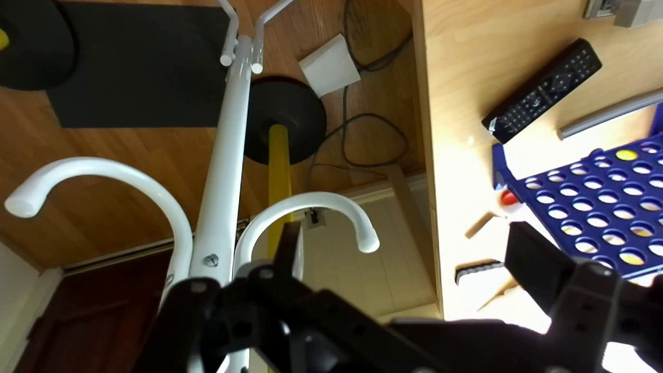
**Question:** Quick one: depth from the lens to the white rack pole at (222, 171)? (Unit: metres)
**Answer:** 0.440 metres

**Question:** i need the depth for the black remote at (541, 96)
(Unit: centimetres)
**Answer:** 54.3 centimetres

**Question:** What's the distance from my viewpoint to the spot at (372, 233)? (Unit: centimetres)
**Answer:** 33.5 centimetres

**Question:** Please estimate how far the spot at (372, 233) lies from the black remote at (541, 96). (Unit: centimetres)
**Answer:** 37.6 centimetres

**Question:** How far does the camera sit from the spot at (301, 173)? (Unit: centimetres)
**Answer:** 161.2 centimetres

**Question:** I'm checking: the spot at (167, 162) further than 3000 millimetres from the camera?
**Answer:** no

